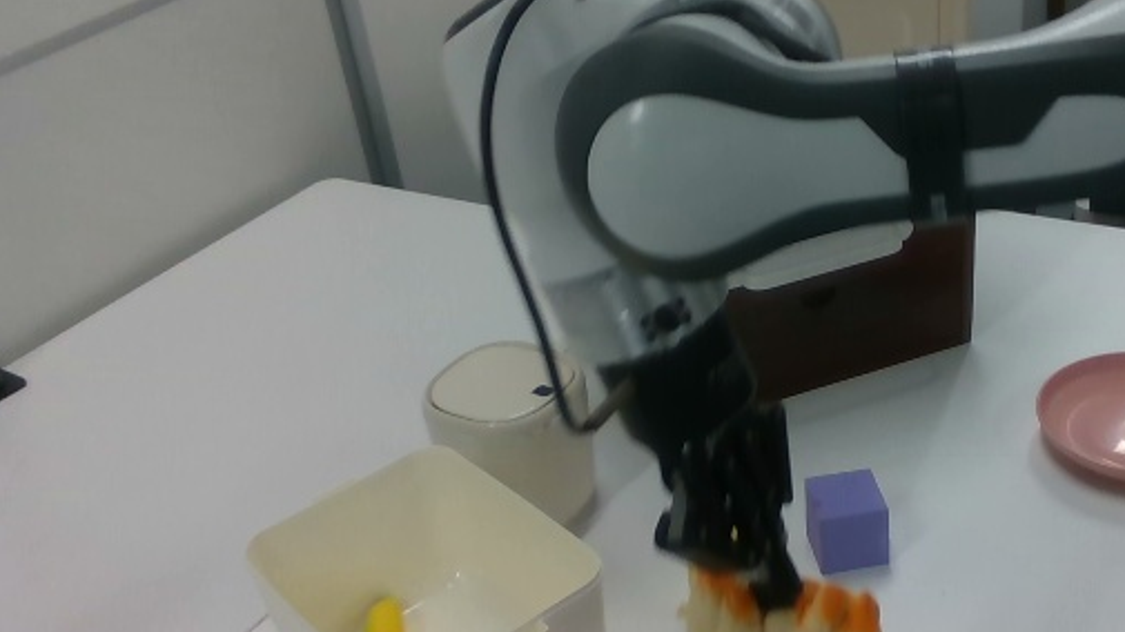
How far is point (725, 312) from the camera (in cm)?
69.3
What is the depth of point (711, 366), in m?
0.68
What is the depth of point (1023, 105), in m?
0.50
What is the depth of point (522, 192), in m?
0.63
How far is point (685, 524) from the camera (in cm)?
68.4
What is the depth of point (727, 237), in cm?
53.0
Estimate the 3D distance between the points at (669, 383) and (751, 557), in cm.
11.1
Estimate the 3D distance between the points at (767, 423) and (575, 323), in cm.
14.8
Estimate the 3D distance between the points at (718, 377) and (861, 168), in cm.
19.2
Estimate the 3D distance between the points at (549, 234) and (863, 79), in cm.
19.8
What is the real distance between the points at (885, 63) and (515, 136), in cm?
18.8
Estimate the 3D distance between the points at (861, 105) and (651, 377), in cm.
21.3
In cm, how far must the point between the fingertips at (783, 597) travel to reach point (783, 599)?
1.4
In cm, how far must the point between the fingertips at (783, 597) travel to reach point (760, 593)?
2.1
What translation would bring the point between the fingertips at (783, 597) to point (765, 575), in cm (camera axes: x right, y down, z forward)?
-1.1, -1.7, -2.5
